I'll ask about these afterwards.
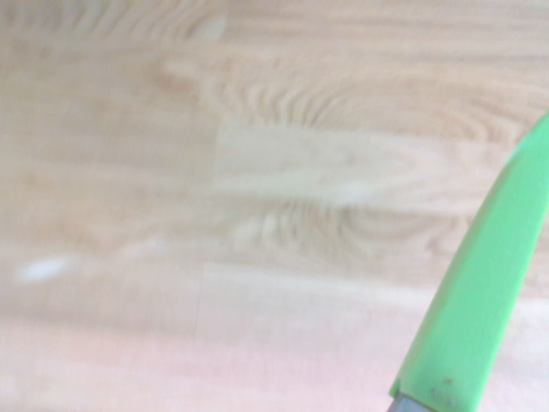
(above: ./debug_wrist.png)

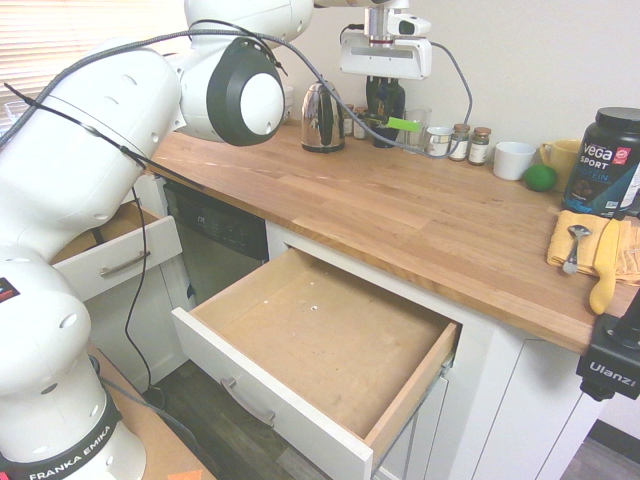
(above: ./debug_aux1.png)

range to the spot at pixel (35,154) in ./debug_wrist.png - 343 millimeters
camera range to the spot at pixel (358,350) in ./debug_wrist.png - 338 millimeters
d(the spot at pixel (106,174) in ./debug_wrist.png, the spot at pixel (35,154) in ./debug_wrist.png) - 48 millimeters
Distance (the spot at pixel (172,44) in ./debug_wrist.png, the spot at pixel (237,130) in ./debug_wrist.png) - 71 millimeters
